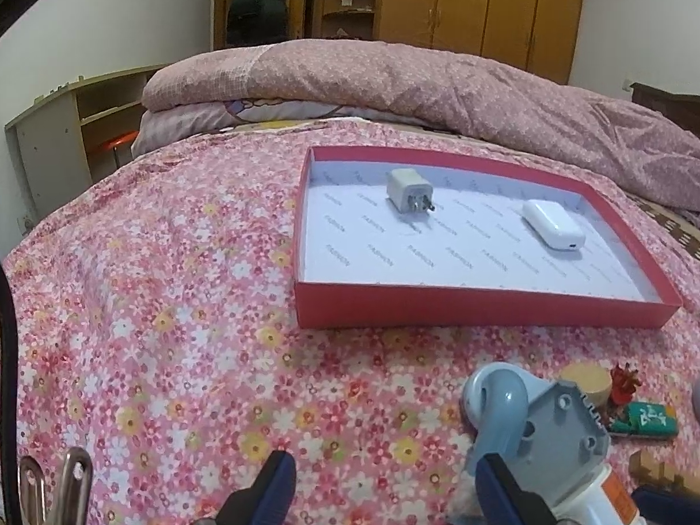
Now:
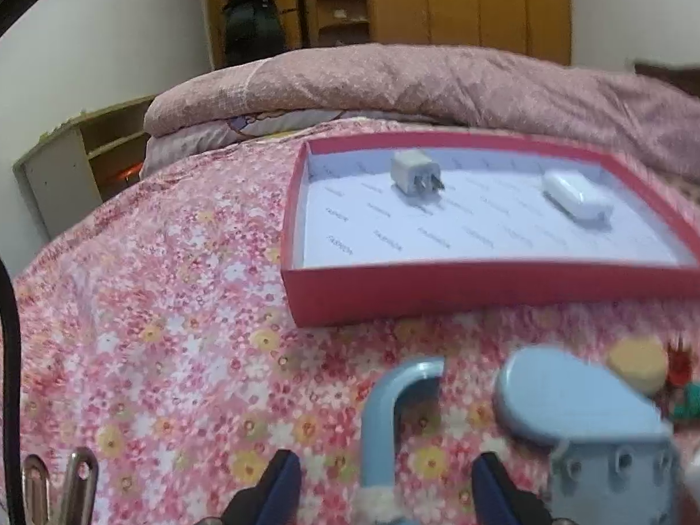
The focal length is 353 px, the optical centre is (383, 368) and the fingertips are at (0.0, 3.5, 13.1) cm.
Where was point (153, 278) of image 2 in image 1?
[160, 267]
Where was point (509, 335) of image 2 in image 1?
[477, 349]
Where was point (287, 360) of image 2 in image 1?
[290, 357]
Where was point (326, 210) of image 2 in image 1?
[325, 218]
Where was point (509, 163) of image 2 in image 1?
[495, 187]
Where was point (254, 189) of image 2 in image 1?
[257, 187]
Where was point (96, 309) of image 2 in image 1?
[108, 293]
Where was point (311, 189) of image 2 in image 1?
[311, 195]
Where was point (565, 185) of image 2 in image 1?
[543, 215]
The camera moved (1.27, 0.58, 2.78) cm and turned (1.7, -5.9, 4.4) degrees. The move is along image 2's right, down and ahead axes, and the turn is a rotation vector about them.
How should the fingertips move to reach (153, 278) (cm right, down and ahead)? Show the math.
In image 1: (160, 267)
Lens distortion: noticeable, but triangulation still works here
Without the rotation = (160, 267) rotated by (-1.7, 5.9, -4.4) degrees = (203, 299)
Disparity in x = 203 - 153 = 50 px
Pixels from centre = 203 - 383 = -180 px
Depth = (focal length * move right - pixels from centre * move ahead) / disparity = (353 * 1.27 - (-180) * 2.78) / 50 = (448.31 - (-500.4)) / 50 = 948.71 / 50 = 19.0 cm
Right of the camera: about -15.0 cm
Down from the camera: about -5.8 cm
Offset = (right, down, depth) - fingertips = (-15.0, -5.8, 19.0) - (0.0, 3.5, 13.1) = (-15.0, -9.3, 5.9) cm
If I closed now, would that point be between the fingertips? no
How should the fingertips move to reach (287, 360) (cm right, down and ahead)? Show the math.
In image 1: (290, 357)
Lens distortion: small
Without the rotation = (290, 357) rotated by (-1.7, 5.9, -4.4) degrees = (328, 373)
Disparity in x = 328 - 287 = 41 px
Pixels from centre = 328 - 383 = -55 px
Depth = (focal length * move right - pixels from centre * move ahead) / disparity = (353 * 1.27 - (-55) * 2.78) / 41 = (448.31 - (-152.9)) / 41 = 601.21 / 41 = 14.7 cm
Right of the camera = (x - centre x) * depth / focal length = (287 - 383) * 14.7 / 353 = -4.0 cm
Down from the camera = (y - centre y) * depth / focal length = (360 - 368) * 14.7 / 353 = -0.3 cm
Offset = (right, down, depth) - fingertips = (-4.0, -0.3, 14.7) - (0.0, 3.5, 13.1) = (-4.0, -3.8, 1.6) cm
If I closed now, would that point be between the fingertips? no
